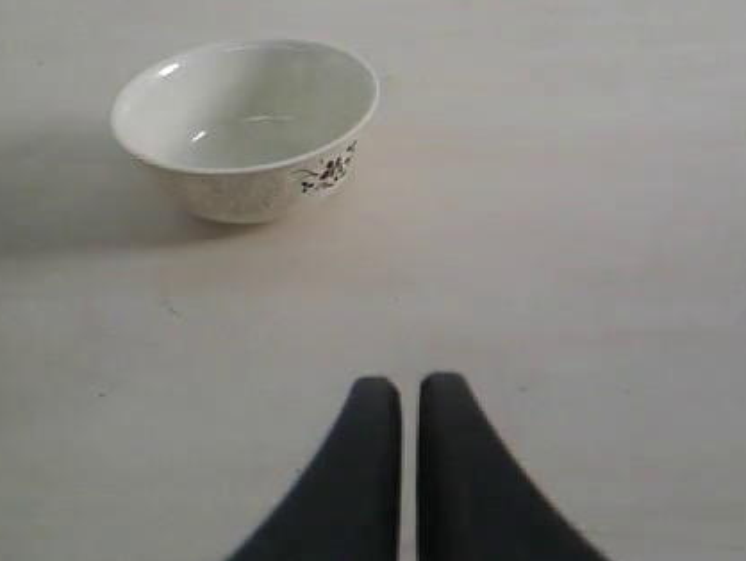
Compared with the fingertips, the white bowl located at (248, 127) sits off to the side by 8.4 centimeters to the left.
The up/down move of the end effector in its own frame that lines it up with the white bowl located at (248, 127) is 5.5 centimeters down.
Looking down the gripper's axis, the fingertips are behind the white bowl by 35.7 centimeters.
